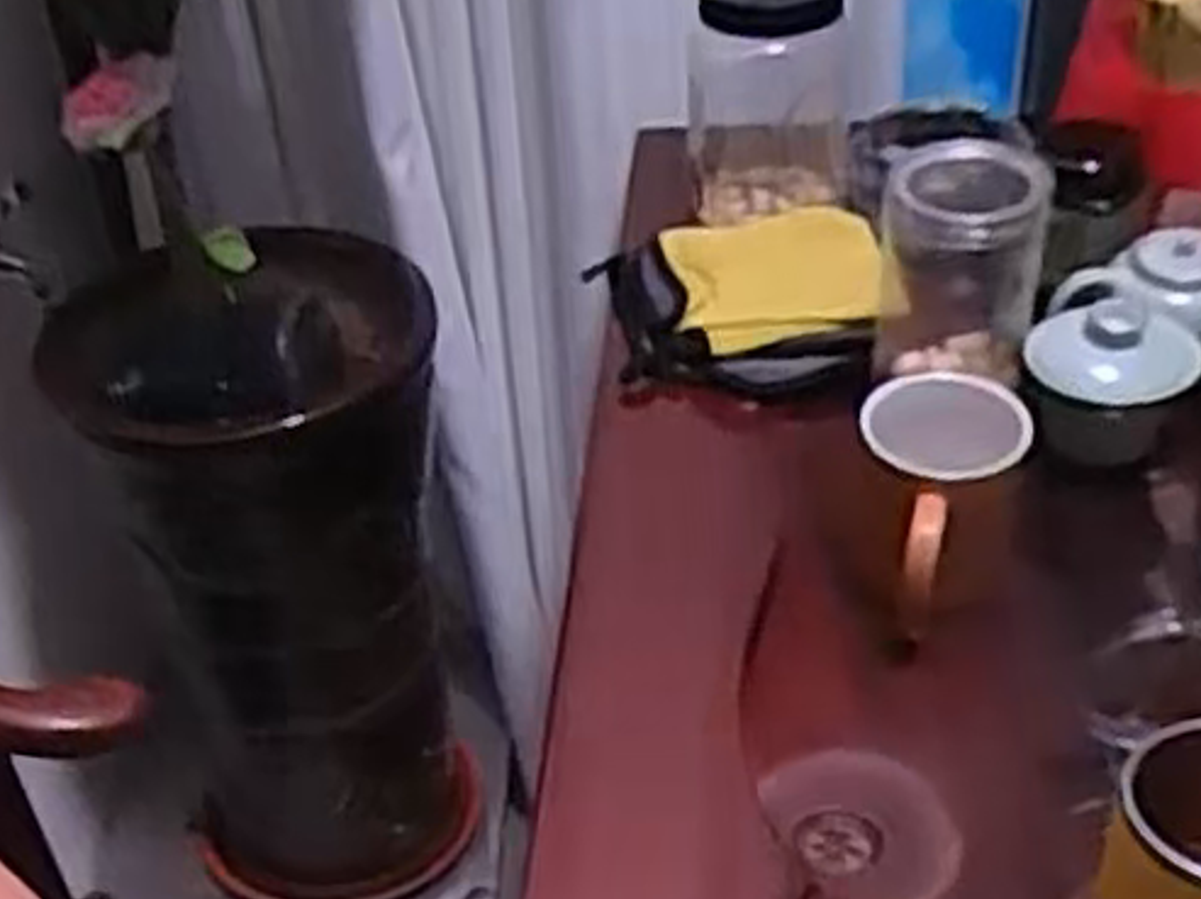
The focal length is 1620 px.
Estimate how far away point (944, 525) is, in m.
0.790
